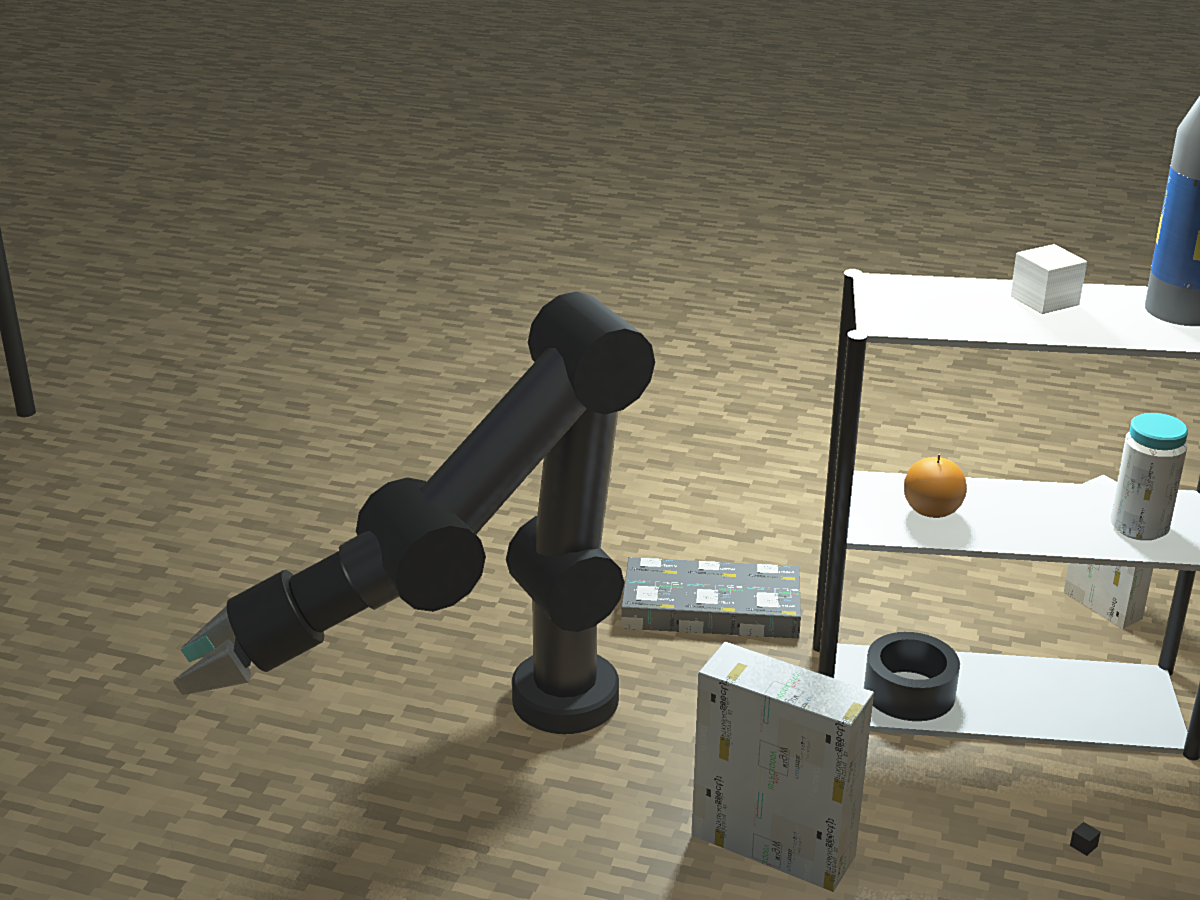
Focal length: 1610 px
Operator: What distance separates the box @ (780, 764) from the camera in m? Return JSON.
Robot: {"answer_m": 1.57}
Operator: please estimate depth for the jar @ (1149, 476)
[m] Return JSON.
Robot: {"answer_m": 1.66}
Operator: How far off is the block @ (1085, 838) from whoever took this picture in m? Return JSON.
Robot: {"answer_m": 1.65}
